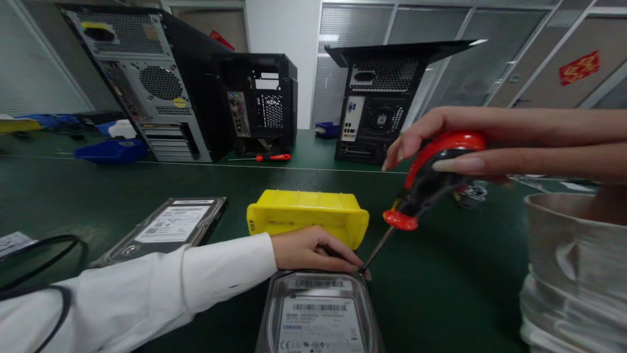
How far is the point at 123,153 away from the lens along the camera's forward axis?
0.46 m

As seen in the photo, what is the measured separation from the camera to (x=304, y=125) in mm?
2908

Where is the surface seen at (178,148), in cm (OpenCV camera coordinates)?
(-39.2, -10.9, 46.7)

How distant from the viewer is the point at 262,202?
21.6 centimetres

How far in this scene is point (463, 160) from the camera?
95 mm

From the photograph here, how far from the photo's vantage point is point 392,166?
137mm

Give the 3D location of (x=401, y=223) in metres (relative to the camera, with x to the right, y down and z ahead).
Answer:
(0.070, 0.050, 0.144)

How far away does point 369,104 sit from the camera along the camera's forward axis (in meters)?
0.43

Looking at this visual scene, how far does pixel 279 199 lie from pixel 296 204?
2.4 cm

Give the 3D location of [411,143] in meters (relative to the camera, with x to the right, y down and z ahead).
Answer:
(0.061, -0.027, 0.108)

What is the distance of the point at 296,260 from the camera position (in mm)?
181

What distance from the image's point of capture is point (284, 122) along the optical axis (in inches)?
19.07

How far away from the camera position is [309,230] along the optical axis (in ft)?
0.68
